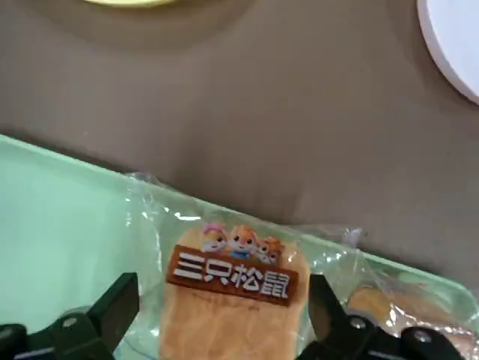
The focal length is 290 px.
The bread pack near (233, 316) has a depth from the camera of 0.149 m.
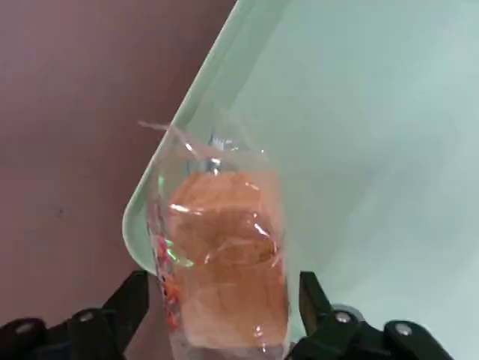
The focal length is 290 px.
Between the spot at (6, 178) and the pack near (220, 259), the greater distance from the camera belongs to the spot at (6, 178).
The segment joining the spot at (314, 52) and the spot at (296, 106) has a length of 0.034 m.
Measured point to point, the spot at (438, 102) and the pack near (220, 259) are 0.172 m apart.
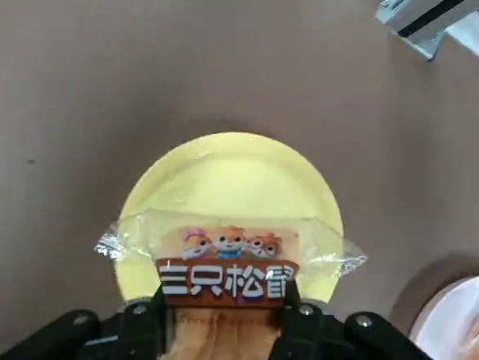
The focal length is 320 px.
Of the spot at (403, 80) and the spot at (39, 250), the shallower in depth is the spot at (39, 250).
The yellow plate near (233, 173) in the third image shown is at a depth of 0.271 m.
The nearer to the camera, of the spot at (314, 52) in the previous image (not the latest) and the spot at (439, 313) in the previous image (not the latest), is the spot at (314, 52) in the previous image (not the latest).
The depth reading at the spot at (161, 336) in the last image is 0.112 m.
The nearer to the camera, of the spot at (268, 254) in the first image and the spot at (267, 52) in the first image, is the spot at (268, 254) in the first image.
